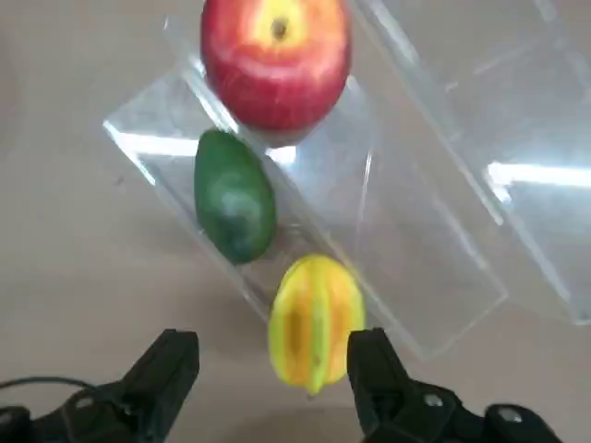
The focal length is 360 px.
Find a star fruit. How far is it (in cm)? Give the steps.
Location: (315, 319)
Opposite edges: (290, 384), (340, 263)
Span in the image = sqrt((340 - 290)^2 + (384 - 263)^2) = 131 px
Actual span: about 9.7 cm
Distance from the camera = focal length * actual span / span in the image = 360 * 9.7 / 131 = 26.7 cm
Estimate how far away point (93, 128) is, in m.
0.300
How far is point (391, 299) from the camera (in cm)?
34.6
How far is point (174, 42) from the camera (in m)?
0.298
